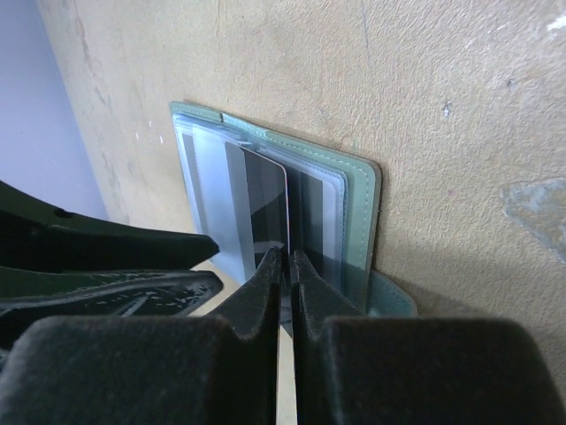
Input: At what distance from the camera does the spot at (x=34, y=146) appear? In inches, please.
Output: 24.8 in
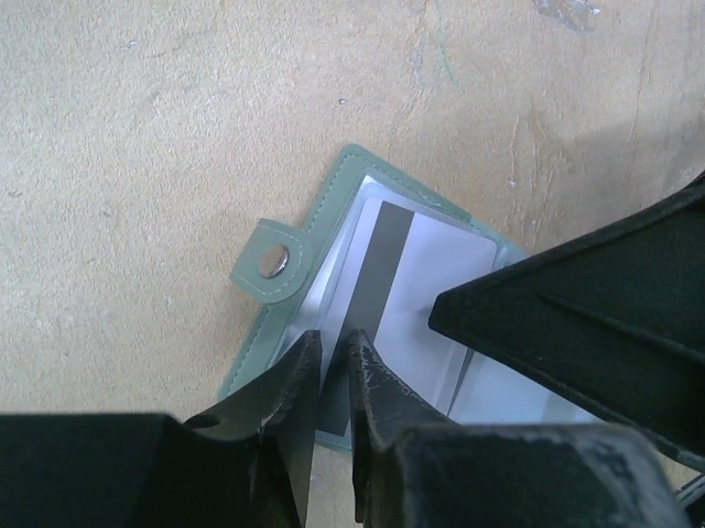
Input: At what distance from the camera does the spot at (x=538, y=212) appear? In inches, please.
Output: 7.4 in
